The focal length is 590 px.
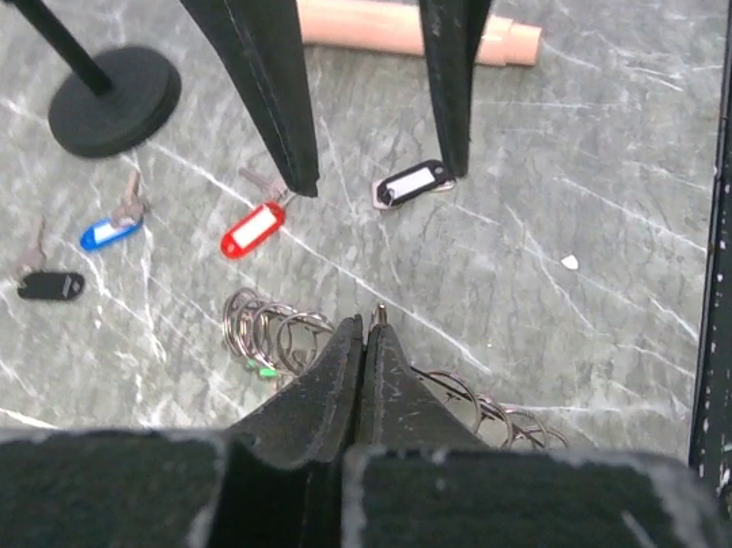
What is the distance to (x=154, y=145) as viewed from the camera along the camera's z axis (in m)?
0.461

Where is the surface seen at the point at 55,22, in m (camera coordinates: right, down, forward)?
(-0.218, -0.177, 0.417)

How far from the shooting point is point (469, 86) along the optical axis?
0.127 m

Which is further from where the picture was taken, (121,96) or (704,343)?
(121,96)

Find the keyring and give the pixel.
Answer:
[269, 337]

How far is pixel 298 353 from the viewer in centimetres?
35.2

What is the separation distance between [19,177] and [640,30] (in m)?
0.487

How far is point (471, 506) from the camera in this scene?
0.032 meters

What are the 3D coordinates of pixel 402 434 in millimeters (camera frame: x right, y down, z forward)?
(5, 22, 80)

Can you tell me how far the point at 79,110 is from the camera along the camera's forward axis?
0.474 metres

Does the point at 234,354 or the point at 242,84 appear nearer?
the point at 242,84

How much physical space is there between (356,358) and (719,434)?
0.249 meters

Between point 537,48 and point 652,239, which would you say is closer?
point 652,239

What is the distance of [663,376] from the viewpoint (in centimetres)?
29.9

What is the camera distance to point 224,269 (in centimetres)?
39.4

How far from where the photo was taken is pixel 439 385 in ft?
1.068

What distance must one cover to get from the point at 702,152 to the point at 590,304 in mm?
125

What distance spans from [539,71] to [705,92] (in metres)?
0.108
